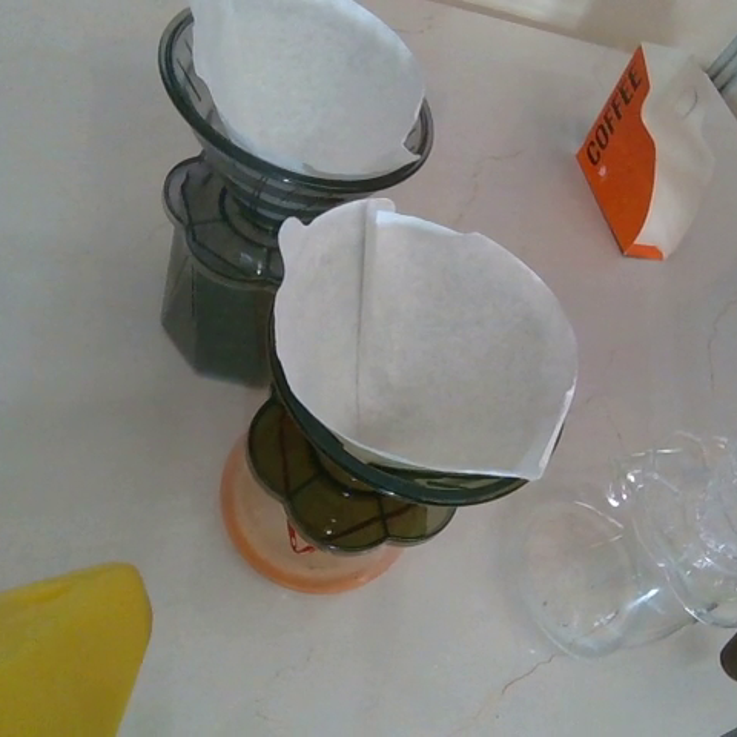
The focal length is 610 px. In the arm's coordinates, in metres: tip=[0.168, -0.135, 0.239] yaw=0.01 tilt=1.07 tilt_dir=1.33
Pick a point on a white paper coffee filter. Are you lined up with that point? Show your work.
White paper coffee filter: at (429, 349)
Where the gripper would land, going straight down: (239, 697)
Gap right in the image ≈ 0.034 m
Gap up in the image ≈ 0.112 m
Image right, in the arm's axes = (cos(yaw), sin(yaw)) = (cos(0.01), sin(0.01)) = (1.000, 0.010)
Image up, in the arm's axes = (-sin(yaw), cos(yaw)) = (-0.010, 1.000)
Move = gap right × image right + gap up × image up = 0.034 × (1.000, 0.010) + 0.112 × (-0.010, 1.000) = (0.033, 0.112) m
New position = tip + move = (0.168, -0.135) + (0.033, 0.112) = (0.201, -0.023) m
Length of the move = √(0.033² + 0.112²) = 0.117 m
Lined up (within 0.02 m)? 0.117 ≥ 0.02, so no
